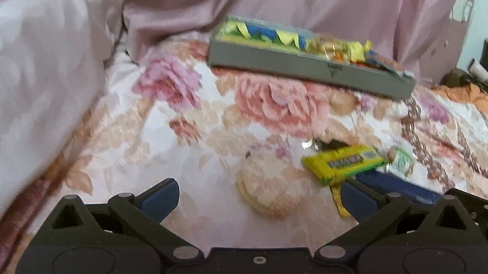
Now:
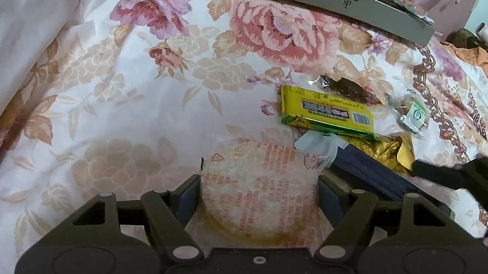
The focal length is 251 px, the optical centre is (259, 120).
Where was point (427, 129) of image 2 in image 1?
[413, 173]
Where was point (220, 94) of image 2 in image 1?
[229, 159]
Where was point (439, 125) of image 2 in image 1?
[427, 167]
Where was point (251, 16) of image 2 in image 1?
[252, 91]
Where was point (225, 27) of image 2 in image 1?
[231, 101]
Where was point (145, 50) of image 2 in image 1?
[166, 122]
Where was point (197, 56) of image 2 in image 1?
[209, 128]
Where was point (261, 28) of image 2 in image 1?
[261, 101]
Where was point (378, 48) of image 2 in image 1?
[365, 107]
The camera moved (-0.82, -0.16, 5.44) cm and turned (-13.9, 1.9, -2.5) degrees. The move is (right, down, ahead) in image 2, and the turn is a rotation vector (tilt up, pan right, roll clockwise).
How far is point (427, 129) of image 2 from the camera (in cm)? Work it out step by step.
In image 1: (413, 173)
Lens distortion: too large to triangulate
Depth ≈ 29.7 cm
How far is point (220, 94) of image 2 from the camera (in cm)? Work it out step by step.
In image 1: (229, 159)
Lens distortion: small
Without the rotation = (229, 159) rotated by (13.9, -1.9, 2.5) degrees = (220, 96)
Parallax in y = 96 − 94 = 2 px, too small to triangulate
Depth ≈ 23.7 cm
